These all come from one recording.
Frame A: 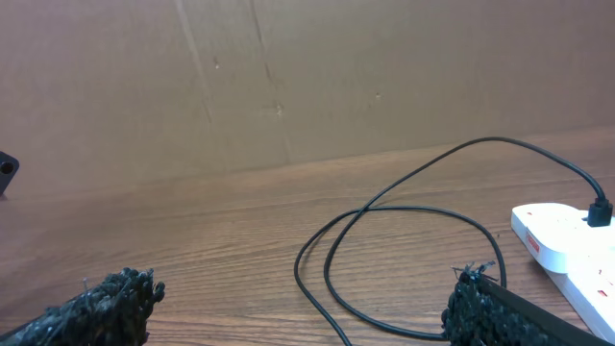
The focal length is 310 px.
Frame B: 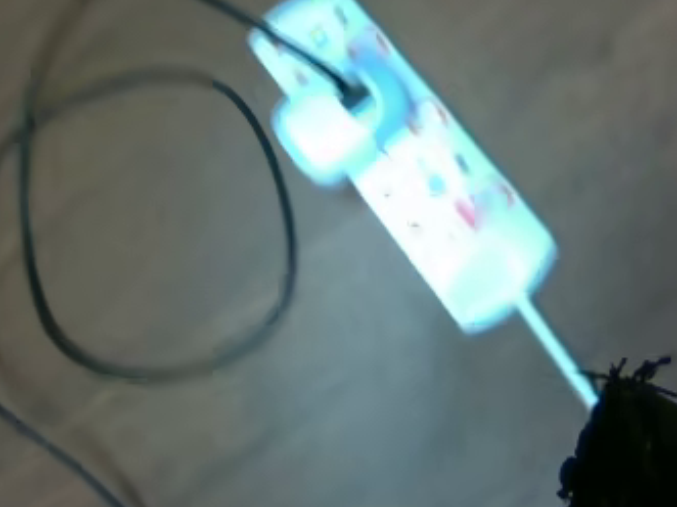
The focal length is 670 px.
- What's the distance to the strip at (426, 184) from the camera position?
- 35.4 centimetres
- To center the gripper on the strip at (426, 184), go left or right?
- right
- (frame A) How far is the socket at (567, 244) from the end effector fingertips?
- 27.2 centimetres
